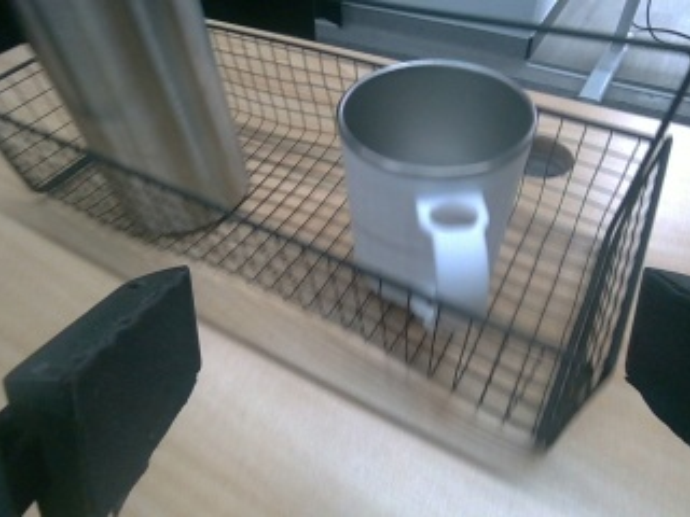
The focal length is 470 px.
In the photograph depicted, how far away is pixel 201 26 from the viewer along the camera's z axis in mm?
253

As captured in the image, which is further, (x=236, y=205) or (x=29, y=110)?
(x=29, y=110)

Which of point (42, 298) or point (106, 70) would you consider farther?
point (42, 298)

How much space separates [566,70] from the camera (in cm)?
155.3

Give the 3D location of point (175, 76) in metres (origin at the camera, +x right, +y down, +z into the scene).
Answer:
(-0.088, -0.095, 0.248)

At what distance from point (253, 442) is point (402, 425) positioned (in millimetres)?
70

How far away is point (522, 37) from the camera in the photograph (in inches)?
65.09

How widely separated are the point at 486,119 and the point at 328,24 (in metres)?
1.939

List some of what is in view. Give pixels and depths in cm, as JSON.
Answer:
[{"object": "mug", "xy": [438, 184], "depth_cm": 17.8}]

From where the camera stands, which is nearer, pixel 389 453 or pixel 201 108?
pixel 389 453

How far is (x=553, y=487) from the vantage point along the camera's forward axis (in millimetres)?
195

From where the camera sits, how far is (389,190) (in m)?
0.188

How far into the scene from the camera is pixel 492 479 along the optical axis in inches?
7.87

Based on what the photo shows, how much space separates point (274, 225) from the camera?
1.019 ft

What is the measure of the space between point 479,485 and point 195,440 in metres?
0.132

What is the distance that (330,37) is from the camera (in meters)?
1.870

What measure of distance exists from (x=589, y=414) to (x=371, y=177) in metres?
0.150

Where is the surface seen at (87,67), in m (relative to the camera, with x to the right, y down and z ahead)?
(-0.122, -0.091, 0.229)
